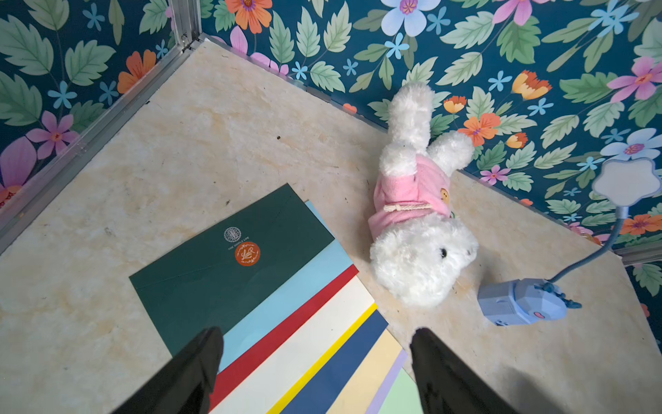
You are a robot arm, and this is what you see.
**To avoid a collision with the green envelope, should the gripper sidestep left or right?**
Right

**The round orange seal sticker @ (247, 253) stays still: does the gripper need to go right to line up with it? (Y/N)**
N

